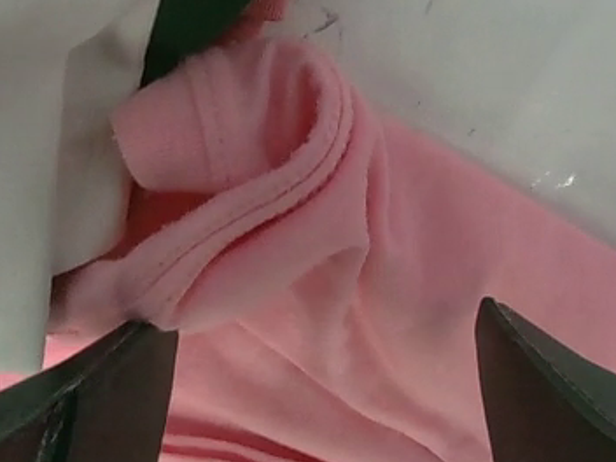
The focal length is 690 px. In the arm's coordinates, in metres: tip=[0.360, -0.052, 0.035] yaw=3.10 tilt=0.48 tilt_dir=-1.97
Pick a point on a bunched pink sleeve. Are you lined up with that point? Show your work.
Bunched pink sleeve: pixel (251, 174)
Spot straight below the gripper: (322, 322)
Error right in the picture ≈ -0.014 m
Error up in the picture ≈ 0.038 m
Picture right, in the arm's axes = (cos(yaw), sin(yaw)) = (cos(3.10), sin(3.10)) = (-0.999, 0.042)
Picture up, in the arm's axes = (-sin(yaw), cos(yaw)) = (-0.042, -0.999)
Move = error right · picture right + error up · picture up = -0.014 · (-0.999, 0.042) + 0.038 · (-0.042, -0.999) = (0.012, -0.039) m
Goal = tip + move = (0.360, -0.052) + (0.012, -0.039) = (0.372, -0.091) m
Distance to move = √(0.012² + (-0.039)²) = 0.041 m
Lined up (within 0.02 m)? 0.041 ≥ 0.02, so no
